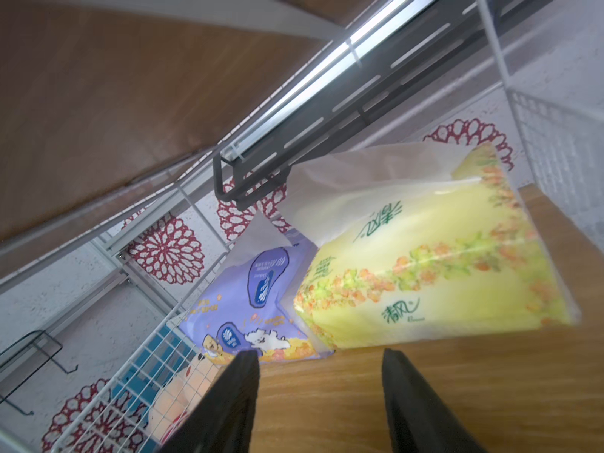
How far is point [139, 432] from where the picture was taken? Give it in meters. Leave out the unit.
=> 0.579
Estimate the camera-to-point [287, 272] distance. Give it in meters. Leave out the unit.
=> 0.192
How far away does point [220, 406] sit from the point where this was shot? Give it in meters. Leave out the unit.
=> 0.071
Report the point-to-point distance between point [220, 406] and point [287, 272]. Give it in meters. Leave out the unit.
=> 0.123
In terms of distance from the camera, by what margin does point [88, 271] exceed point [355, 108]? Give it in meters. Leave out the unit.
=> 0.323
